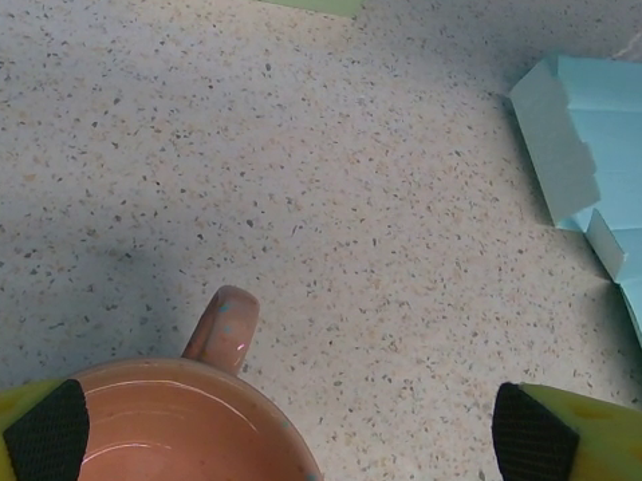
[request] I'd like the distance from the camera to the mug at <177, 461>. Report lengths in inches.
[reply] 7.7 in
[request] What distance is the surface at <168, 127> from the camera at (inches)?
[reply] 10.8 in
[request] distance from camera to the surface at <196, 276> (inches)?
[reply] 10.0 in
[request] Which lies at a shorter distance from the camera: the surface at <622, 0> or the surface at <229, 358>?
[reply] The surface at <229, 358>
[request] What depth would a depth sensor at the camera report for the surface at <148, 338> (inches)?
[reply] 9.2 in
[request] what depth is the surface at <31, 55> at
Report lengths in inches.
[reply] 10.2 in
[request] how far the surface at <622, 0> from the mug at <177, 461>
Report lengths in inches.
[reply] 21.7 in
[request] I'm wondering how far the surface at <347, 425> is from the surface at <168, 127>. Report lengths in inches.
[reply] 7.0 in
